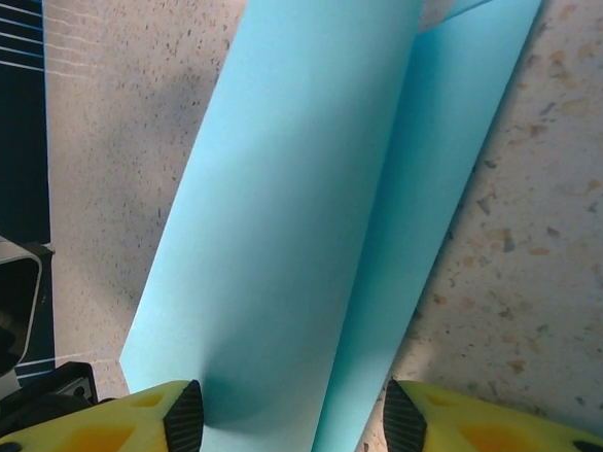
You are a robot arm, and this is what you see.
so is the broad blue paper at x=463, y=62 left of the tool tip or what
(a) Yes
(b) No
b

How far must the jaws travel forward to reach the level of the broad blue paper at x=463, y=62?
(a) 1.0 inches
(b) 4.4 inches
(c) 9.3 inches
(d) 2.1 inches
a

